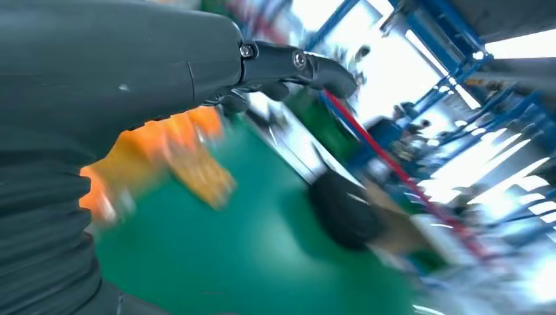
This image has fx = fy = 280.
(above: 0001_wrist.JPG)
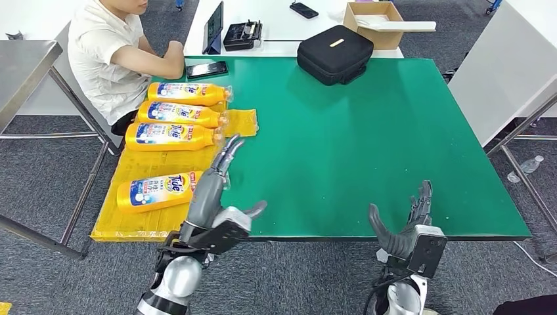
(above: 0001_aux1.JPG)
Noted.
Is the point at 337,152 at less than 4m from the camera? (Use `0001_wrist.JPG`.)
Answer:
yep
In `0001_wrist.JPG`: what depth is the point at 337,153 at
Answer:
approximately 2.70m
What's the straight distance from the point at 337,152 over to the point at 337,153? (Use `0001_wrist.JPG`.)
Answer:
approximately 0.01m
